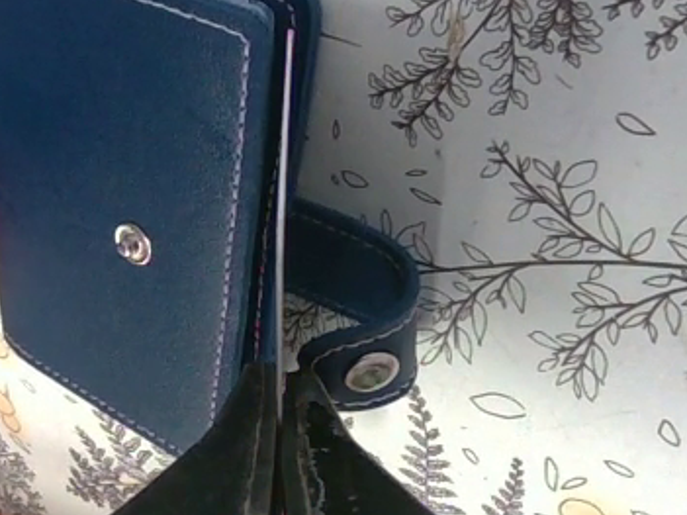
The picture puts the card holder at <118, 188> at a depth of 158 mm.
The spot at <134, 140> lies at roughly 150 mm from the camera.
Between the spot at <654, 12> and the spot at <10, 378>, the greater distance from the camera belongs to the spot at <10, 378>.
Between the spot at <370, 226> and the spot at <398, 496>, the greater distance from the camera belongs to the spot at <370, 226>.
Looking through the camera, the spot at <85, 249> is about 171 mm away.
